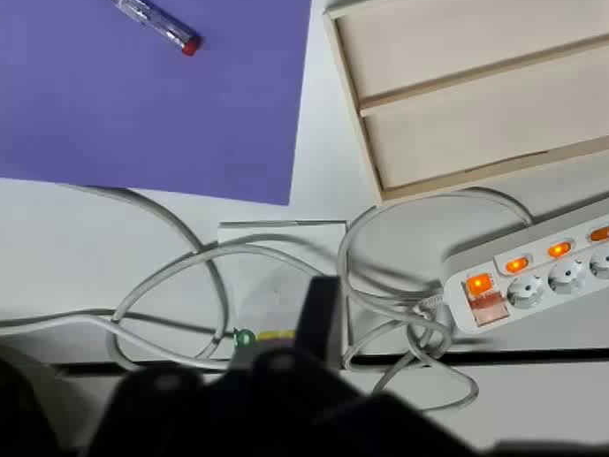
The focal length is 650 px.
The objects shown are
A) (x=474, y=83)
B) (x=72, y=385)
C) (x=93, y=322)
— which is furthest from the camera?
(x=72, y=385)

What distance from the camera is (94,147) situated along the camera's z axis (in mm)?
620

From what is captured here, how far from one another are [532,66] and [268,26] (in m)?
0.231

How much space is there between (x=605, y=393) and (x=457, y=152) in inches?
13.84

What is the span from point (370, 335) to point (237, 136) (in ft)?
0.796

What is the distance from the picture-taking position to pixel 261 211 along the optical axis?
64.2cm

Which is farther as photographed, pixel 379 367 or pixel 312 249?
pixel 379 367

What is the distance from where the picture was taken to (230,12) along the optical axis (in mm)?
561

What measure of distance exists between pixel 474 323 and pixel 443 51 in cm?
26.4

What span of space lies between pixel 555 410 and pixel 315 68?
18.68 inches

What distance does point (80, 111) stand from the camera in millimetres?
607

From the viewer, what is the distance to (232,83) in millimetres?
588

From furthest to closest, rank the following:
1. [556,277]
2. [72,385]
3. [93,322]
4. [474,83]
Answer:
[72,385], [93,322], [556,277], [474,83]

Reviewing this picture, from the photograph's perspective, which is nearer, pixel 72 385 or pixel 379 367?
pixel 379 367

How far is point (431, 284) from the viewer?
66.1cm

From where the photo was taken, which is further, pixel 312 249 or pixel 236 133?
pixel 312 249

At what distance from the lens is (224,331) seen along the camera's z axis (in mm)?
702

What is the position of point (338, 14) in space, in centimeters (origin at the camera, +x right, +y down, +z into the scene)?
(2.9, -17.8, 54.0)

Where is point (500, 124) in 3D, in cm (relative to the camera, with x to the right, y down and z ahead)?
(18.0, -9.6, 57.8)

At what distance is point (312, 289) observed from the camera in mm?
148

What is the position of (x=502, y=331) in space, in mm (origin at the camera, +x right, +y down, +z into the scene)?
(214, 111, 679)

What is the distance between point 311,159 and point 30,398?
1.303 feet

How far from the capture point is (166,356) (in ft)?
2.375
